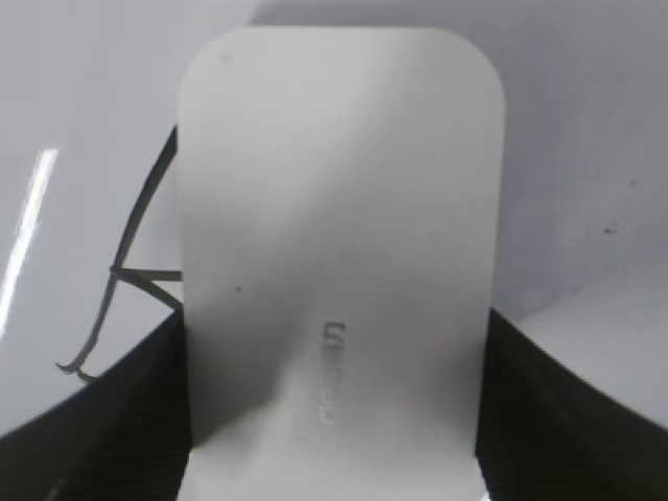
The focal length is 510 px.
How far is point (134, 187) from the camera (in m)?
0.145
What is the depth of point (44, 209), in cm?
15.1
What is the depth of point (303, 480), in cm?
10.6
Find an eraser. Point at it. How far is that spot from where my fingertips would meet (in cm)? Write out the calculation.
Where the fingertips would meet: at (331, 338), depth: about 12.1 cm
Eraser: at (334, 262), depth: about 9.7 cm
Forward = object depth - fingertip depth = 9.7 - 12.1 = -2.4 cm
Right of the fingertips: about 0.1 cm
Down from the fingertips: about -1.9 cm
Total distance = sqrt(forward^2 + right^2 + down^2) = sqrt((-2.4)^2 + 0.1^2 + (-1.9)^2) = 3.1 cm
